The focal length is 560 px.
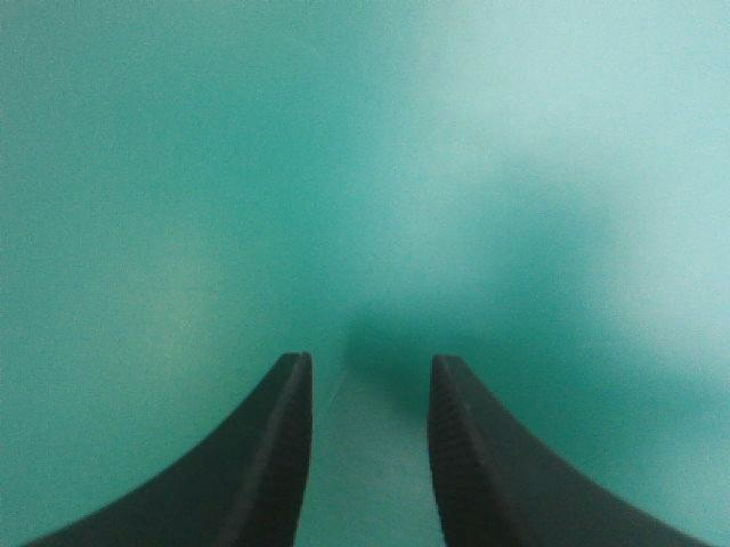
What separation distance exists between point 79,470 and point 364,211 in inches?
5.05

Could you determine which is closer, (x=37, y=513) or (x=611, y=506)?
(x=611, y=506)

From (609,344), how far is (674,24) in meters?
0.074

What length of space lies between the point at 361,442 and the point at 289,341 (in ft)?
0.111

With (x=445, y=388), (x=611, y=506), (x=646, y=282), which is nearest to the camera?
(x=611, y=506)

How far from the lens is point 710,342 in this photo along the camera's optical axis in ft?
0.418

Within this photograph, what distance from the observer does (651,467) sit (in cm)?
13.3

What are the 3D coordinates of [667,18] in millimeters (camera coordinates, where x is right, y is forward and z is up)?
(68, 127, 51)

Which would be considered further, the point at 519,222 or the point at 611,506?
the point at 519,222

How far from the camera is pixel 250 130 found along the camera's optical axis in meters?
0.160

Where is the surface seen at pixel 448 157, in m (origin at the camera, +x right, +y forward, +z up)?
(0.022, 0.143, 0.023)

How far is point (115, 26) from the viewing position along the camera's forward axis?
17.2 centimetres

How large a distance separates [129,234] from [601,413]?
0.464 feet

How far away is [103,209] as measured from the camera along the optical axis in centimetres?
17.7

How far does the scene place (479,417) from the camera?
0.091 metres

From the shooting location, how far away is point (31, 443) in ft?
0.628

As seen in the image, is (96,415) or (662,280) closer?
(662,280)

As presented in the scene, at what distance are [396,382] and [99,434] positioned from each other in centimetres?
10.0

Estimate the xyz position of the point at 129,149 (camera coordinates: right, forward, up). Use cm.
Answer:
(-7.1, 17.3, 3.0)

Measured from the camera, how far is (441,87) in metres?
0.143

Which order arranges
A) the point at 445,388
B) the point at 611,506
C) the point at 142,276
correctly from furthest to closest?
the point at 142,276 > the point at 445,388 > the point at 611,506

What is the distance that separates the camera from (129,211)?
17.4 centimetres

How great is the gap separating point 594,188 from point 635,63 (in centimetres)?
2.9
